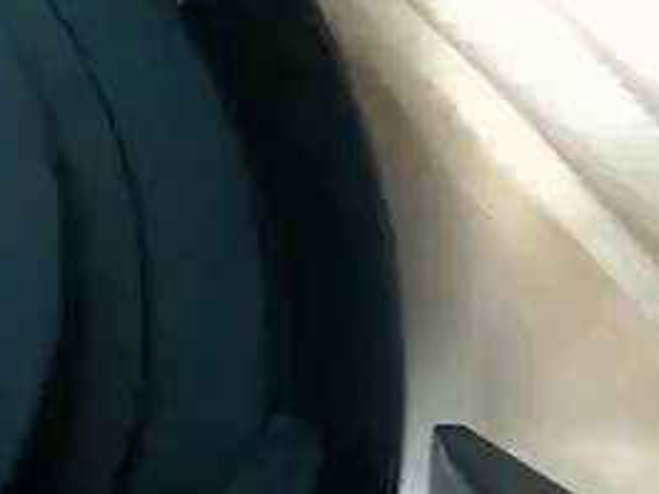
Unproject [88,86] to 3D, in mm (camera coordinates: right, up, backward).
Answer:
(-33, 22, -110)

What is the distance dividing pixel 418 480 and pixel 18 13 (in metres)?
0.085

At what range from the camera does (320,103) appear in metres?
0.106

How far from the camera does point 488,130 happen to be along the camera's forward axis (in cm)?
10.6

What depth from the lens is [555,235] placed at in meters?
0.101

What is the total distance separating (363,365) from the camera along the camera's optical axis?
0.104 meters

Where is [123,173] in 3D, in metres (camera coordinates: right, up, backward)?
(-0.028, 0.010, -0.110)

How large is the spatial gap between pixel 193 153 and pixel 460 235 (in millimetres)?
38

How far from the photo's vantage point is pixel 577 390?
0.327 ft

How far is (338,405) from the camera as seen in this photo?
0.105 m

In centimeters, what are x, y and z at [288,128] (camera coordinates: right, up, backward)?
(-0.6, 1.5, -10.8)

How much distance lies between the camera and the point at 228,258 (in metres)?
0.110

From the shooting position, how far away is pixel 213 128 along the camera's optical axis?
112 mm

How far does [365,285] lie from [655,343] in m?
0.035

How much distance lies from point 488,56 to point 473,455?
0.165 feet

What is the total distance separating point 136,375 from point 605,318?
60 mm

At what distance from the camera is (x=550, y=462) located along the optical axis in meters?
0.102

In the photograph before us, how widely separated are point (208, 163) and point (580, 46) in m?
0.049
